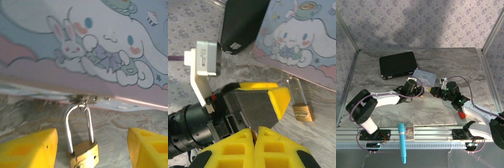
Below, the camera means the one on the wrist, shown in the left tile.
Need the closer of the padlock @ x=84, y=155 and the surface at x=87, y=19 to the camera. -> The closer one is the surface at x=87, y=19.
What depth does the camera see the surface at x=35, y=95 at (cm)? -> 11.2 cm, roughly.
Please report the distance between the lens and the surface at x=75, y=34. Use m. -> Looks like 0.081 m.
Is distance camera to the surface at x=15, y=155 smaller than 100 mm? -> yes
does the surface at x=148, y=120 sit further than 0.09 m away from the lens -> yes
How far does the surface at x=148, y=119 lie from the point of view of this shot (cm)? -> I'd say 18.9 cm.
